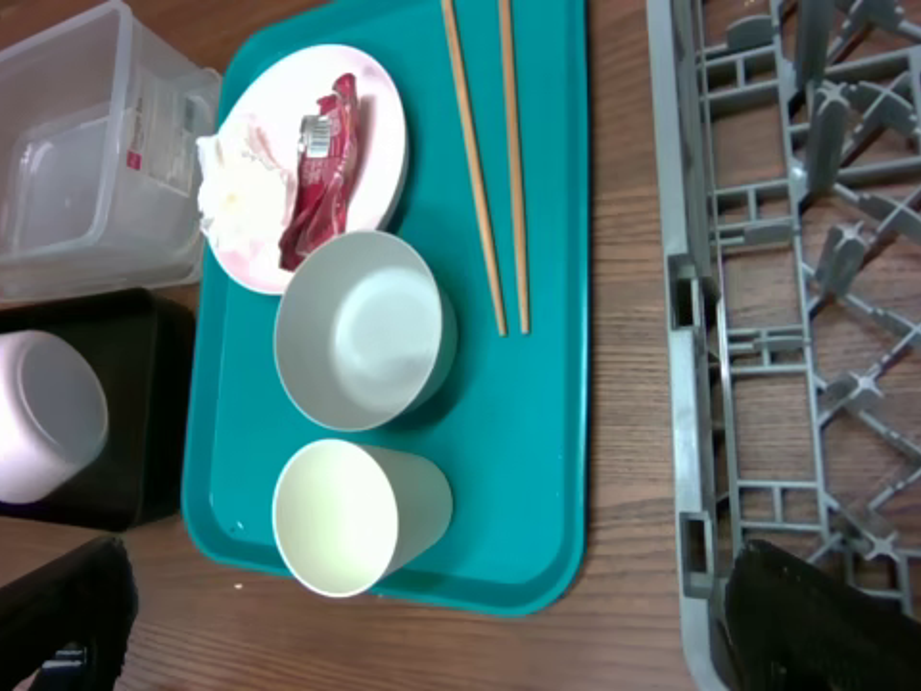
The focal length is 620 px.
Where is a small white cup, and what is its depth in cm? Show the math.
Pixel: (363, 501)
Endpoints: (345, 596), (373, 448)
Size in pixels = √((373 − 345)² + (596 − 448)²) = 151 px
Physical size ≈ 7.3 cm
Distance = focal length × physical size ÷ size in pixels = 620 × 7.3 ÷ 151 = 30.0 cm
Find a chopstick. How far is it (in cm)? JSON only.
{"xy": [478, 189], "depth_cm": 38.9}
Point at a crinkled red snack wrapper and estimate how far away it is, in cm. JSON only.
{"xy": [325, 171], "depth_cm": 43.7}
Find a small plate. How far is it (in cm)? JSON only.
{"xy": [294, 83], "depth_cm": 46.7}
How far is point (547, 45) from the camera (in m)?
0.38
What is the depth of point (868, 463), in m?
0.28
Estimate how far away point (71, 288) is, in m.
0.59
